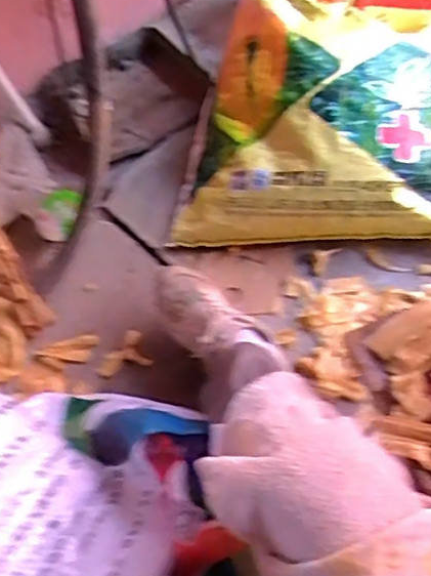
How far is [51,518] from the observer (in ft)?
2.300

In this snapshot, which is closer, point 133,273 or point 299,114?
point 299,114

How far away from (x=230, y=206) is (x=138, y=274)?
20.6 centimetres

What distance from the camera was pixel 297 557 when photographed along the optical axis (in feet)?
1.514

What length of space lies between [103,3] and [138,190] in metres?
0.557

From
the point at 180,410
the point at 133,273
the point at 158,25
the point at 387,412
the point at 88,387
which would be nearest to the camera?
the point at 387,412

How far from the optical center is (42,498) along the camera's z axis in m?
0.712

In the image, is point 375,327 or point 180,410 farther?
point 180,410

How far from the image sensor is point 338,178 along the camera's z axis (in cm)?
91.1

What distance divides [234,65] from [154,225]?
0.307 metres

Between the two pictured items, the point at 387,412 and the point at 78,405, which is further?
the point at 78,405

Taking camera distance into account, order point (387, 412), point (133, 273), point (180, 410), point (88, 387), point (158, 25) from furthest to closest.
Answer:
1. point (158, 25)
2. point (133, 273)
3. point (88, 387)
4. point (180, 410)
5. point (387, 412)

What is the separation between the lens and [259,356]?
772 millimetres

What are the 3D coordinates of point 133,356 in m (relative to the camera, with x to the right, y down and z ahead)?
(-0.125, 0.103, 0.927)

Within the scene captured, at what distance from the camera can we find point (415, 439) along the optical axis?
0.517m

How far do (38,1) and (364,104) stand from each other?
60.0cm

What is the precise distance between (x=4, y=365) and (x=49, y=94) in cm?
57.2

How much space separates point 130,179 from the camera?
43.08 inches

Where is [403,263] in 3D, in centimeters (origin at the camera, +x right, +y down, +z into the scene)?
(31.0, -4.0, 98.6)

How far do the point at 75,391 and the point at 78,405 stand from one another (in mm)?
24

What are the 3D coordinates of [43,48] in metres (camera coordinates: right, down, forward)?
(-0.338, -0.469, 1.157)

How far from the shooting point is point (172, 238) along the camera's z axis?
1.018m

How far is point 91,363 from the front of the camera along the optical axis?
3.067 ft
